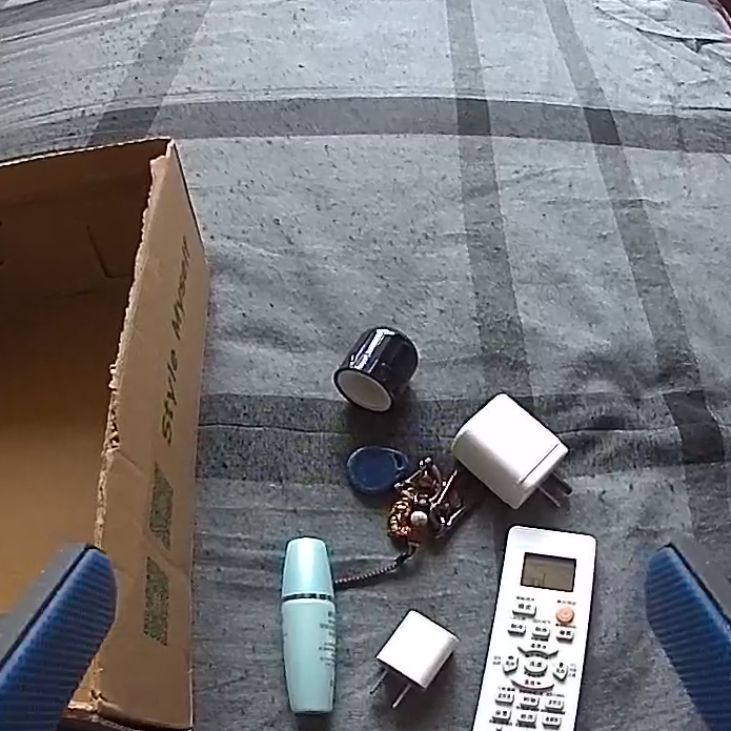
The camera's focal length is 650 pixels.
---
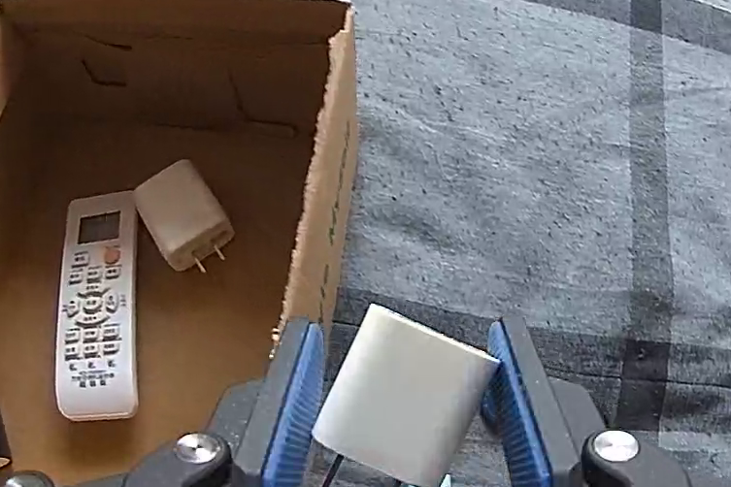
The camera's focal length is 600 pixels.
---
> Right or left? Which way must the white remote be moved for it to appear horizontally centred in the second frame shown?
Right
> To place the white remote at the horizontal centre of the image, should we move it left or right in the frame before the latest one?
Left
